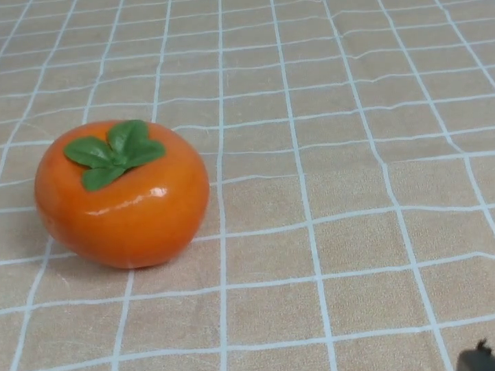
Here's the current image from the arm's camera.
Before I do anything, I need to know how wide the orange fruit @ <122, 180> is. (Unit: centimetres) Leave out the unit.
8.4

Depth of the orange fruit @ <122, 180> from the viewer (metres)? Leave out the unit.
0.294

